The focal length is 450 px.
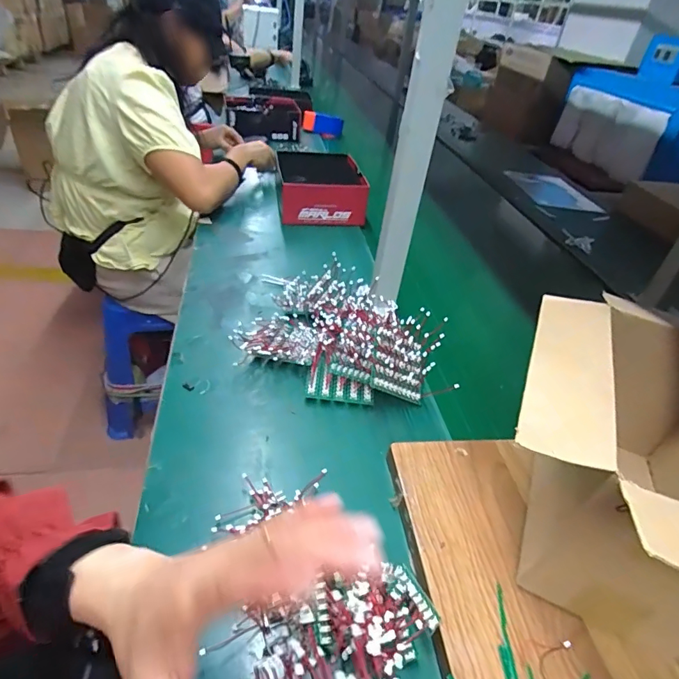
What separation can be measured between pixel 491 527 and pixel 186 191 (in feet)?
2.899

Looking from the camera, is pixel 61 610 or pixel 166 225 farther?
pixel 166 225

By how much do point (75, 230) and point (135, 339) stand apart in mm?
443

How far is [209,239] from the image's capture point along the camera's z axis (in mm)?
895

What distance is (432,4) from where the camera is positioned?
50.4cm

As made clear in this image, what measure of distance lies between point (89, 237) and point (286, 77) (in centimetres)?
163.8

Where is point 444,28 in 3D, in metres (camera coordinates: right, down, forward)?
(0.116, -0.345, 0.501)

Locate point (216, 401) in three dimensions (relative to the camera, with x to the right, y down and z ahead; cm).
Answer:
(-15.3, 7.8, 56.2)

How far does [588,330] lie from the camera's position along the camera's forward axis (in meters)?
0.419

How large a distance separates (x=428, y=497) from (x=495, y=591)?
99 millimetres

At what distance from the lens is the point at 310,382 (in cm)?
58.4

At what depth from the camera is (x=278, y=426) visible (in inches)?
21.29

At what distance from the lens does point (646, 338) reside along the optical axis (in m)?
0.461

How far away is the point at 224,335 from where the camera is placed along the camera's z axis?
2.212ft

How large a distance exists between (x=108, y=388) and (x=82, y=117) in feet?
2.404

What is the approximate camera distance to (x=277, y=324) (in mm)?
621

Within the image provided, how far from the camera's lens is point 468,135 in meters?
1.807

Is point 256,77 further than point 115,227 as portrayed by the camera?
Yes

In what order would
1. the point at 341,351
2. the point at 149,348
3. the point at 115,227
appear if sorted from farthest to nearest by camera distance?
the point at 149,348 > the point at 115,227 > the point at 341,351

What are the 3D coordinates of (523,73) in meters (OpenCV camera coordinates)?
(0.970, -1.406, 2.380)

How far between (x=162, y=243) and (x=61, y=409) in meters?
1.231

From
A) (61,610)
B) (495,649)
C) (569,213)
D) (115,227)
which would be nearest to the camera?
(61,610)

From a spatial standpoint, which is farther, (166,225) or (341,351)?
(166,225)
